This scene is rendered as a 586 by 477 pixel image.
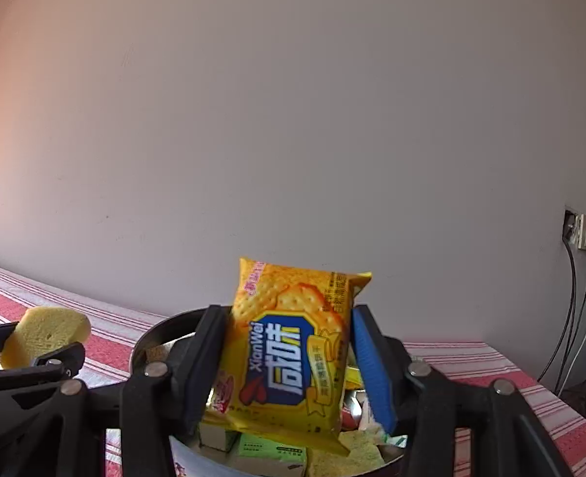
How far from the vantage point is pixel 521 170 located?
432 mm

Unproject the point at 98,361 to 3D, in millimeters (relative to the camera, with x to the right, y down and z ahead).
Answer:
(-223, 143, 272)

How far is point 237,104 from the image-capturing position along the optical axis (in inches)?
15.06

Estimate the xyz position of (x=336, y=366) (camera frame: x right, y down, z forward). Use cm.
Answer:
(1.6, 4.5, 9.7)

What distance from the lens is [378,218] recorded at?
0.42 metres

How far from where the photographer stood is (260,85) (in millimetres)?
379

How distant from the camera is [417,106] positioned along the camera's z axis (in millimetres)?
400

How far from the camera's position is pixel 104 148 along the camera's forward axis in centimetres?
37.9

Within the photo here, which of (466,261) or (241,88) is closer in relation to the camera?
(241,88)

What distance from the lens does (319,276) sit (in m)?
0.12

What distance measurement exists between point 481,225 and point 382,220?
0.632 feet

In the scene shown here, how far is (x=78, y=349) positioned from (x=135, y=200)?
29.4 centimetres

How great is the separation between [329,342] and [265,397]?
30 millimetres

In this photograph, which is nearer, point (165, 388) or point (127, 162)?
point (165, 388)

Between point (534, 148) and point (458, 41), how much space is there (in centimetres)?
25.3

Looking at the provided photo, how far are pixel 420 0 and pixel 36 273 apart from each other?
86.0 cm

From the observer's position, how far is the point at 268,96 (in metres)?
0.38

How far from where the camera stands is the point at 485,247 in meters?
0.45

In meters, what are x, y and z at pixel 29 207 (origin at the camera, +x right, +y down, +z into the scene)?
(-0.479, -0.056, 0.384)

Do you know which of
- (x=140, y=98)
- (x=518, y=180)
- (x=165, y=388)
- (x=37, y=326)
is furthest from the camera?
(x=518, y=180)

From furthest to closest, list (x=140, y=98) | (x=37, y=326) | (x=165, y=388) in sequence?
1. (x=140, y=98)
2. (x=37, y=326)
3. (x=165, y=388)

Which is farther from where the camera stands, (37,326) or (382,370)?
(37,326)

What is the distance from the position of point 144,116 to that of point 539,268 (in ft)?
2.56
